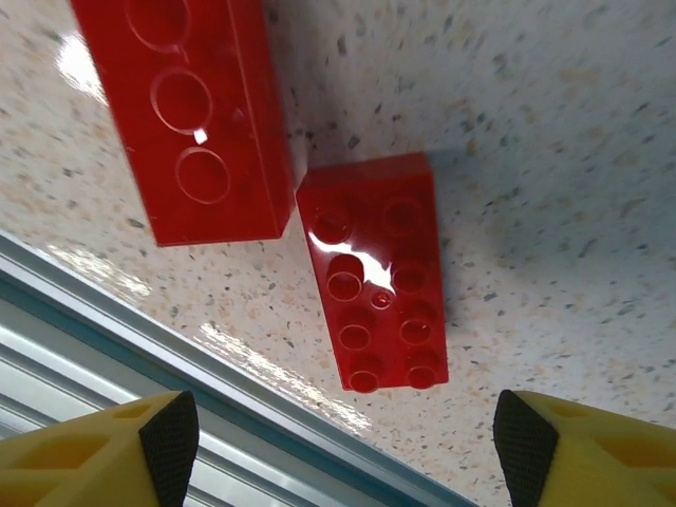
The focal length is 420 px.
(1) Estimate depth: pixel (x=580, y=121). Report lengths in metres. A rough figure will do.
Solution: 0.10 metres
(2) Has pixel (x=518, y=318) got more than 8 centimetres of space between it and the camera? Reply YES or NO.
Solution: YES
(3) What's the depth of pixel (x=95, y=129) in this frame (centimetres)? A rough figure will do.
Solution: 11 centimetres
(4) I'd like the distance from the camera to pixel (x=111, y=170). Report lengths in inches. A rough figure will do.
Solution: 5 inches
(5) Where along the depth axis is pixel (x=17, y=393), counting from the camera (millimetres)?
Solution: 170 millimetres
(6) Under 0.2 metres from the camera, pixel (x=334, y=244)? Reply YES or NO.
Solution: YES
